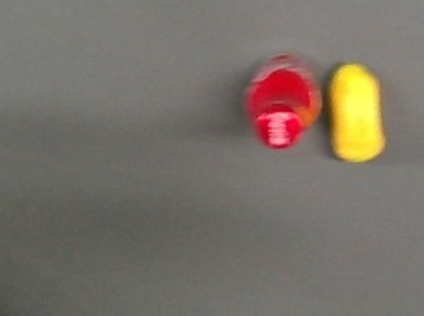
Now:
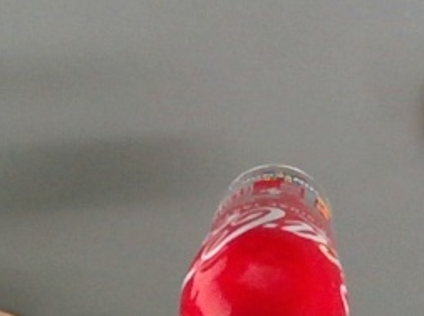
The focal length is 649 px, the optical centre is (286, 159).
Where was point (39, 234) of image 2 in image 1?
out of view
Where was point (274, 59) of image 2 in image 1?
[178, 23]
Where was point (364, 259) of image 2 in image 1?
[238, 243]
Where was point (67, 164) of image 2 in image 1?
out of view
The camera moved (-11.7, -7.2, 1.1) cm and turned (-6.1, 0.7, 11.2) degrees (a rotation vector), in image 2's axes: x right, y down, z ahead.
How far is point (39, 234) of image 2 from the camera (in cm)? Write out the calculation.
Match in image 1: out of view, so can't triangulate
Estimated depth ≈ 57.8 cm
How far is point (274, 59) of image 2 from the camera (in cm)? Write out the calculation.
Match in image 1: (178, 23)
Lens distortion: small
Corrected for the turn = (178, 23) rotated by (6.1, -0.7, -11.2) degrees = (135, -26)
Shift in x = 135 - 274 = -139 px
Pixels from centre = 135 - 286 = -151 px
Depth = (focal length × move right - pixels from centre × move ahead) / shift = (649 × (-11.7) - (-151) × 1.1) / (-139) = (-7593.3 - (-166.1)) / (-139) = -7427.2 / (-139) = 53.4 cm
